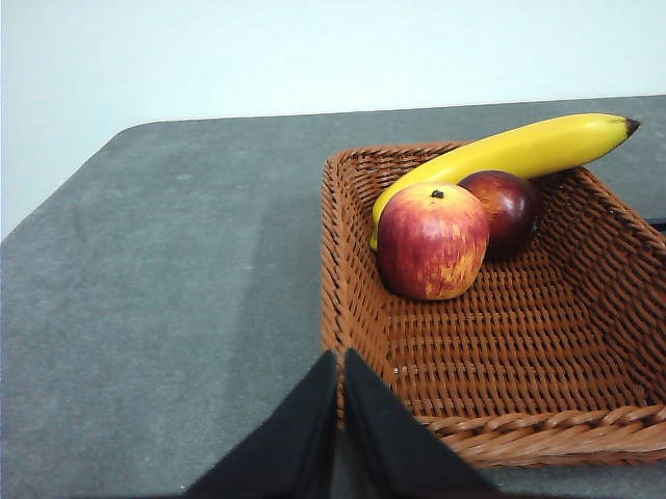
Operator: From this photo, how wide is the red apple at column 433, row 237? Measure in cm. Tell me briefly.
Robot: 6.7 centimetres
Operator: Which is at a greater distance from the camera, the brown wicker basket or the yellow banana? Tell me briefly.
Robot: Looks like the yellow banana.
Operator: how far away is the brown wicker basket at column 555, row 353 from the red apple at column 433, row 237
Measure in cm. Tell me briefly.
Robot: Best guess: 9.7 centimetres.
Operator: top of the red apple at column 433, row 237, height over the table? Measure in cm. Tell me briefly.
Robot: It reaches 8.1 centimetres.
